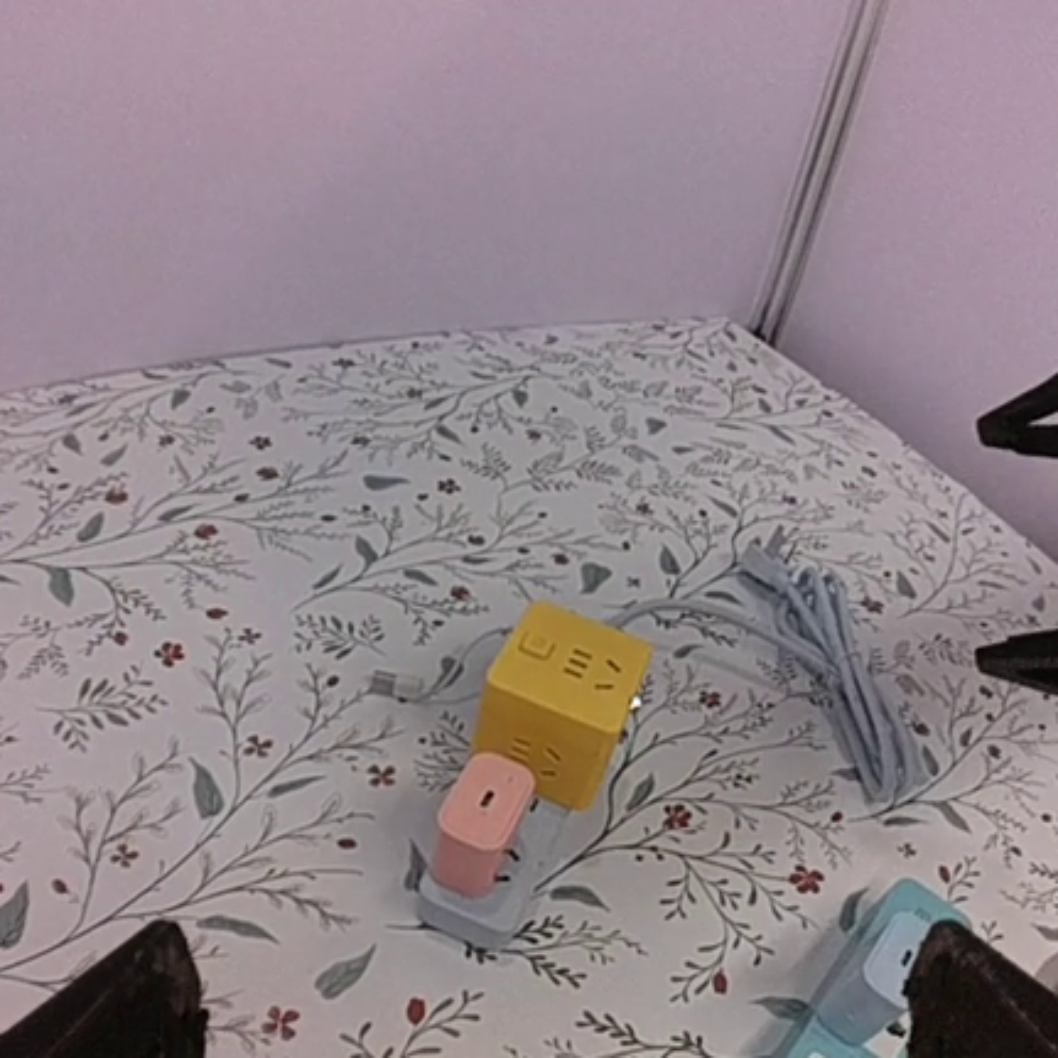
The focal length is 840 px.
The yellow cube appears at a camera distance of 0.336 m.
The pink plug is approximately 0.030 m in width.
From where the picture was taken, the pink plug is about 0.297 m away.
